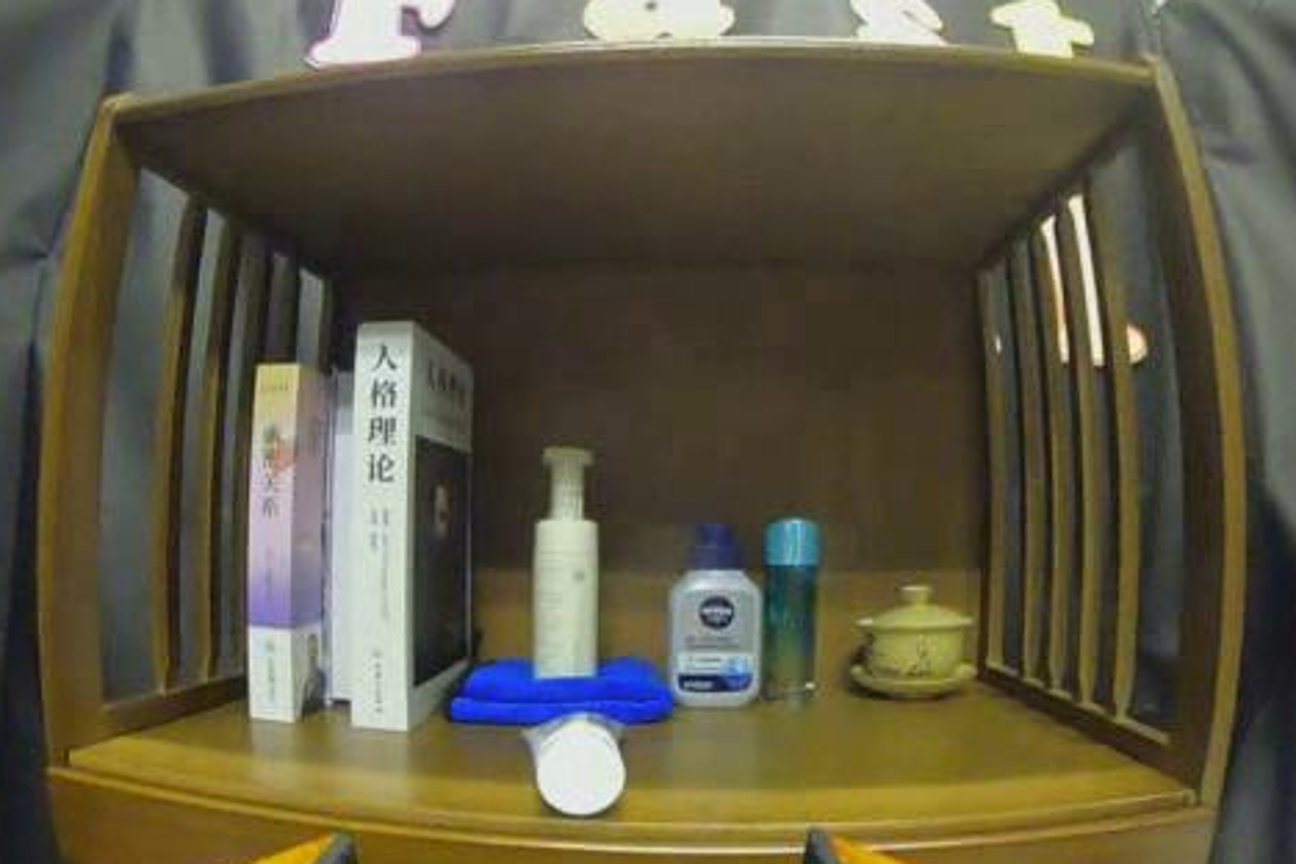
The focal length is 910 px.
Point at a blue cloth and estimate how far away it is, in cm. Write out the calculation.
Pixel: (505, 696)
Endpoints: (461, 690), (668, 690)
Apparent span = 668 - 461 = 207 px
True span ≈ 12.6 cm
Distance from the camera = focal length * true span / apparent span = 910 * 12.6 / 207 = 55.4 cm
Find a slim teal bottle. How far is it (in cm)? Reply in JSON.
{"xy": [787, 654], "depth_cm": 59.0}
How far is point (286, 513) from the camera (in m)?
0.502
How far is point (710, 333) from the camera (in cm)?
71.4
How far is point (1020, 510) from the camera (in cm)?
58.8
